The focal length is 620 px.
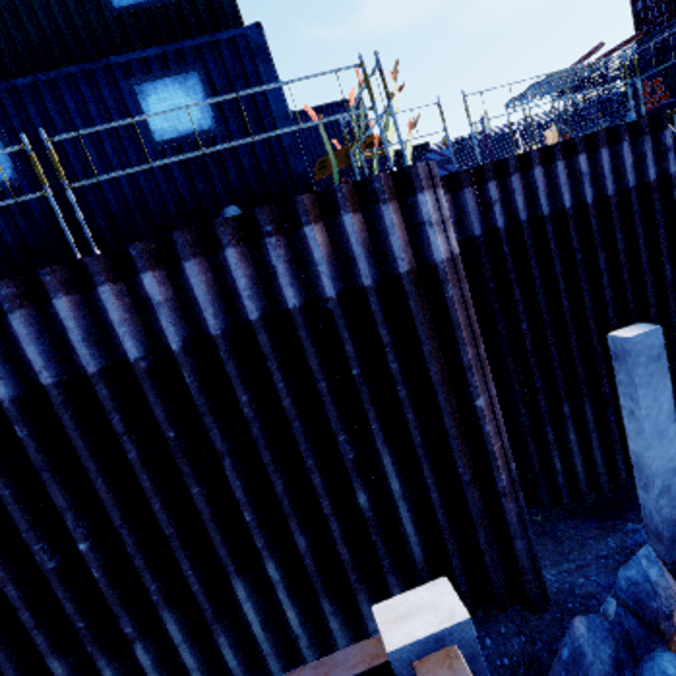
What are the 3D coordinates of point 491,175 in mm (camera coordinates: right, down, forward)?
(3059, -3092, 12366)

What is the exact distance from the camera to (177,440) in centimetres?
820

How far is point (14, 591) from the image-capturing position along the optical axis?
8141 millimetres

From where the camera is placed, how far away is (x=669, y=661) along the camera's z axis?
6502 millimetres

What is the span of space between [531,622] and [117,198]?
29.7 feet

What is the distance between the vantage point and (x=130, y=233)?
34.0ft

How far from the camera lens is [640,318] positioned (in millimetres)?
13170

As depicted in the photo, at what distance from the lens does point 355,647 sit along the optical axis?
13.8 ft

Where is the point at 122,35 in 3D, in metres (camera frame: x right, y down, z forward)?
(-3.54, -5.07, 12.47)

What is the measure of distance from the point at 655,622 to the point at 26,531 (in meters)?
8.21

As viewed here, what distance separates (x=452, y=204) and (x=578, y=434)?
5752 millimetres

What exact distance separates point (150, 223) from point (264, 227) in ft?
9.90

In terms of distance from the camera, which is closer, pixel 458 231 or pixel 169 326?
pixel 169 326

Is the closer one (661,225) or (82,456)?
(82,456)

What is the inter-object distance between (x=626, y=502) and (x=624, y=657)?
6.58m

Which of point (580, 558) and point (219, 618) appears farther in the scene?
point (580, 558)

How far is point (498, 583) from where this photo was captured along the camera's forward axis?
891cm

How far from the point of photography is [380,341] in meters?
8.37

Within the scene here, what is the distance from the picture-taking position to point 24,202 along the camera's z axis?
33.4ft

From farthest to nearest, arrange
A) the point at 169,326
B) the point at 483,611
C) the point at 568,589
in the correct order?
1. the point at 568,589
2. the point at 483,611
3. the point at 169,326

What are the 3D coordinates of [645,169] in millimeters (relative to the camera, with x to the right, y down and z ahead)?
(6462, -3474, 12740)

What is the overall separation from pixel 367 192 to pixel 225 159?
3040 millimetres

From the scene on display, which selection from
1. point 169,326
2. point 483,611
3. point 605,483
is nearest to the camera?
point 169,326
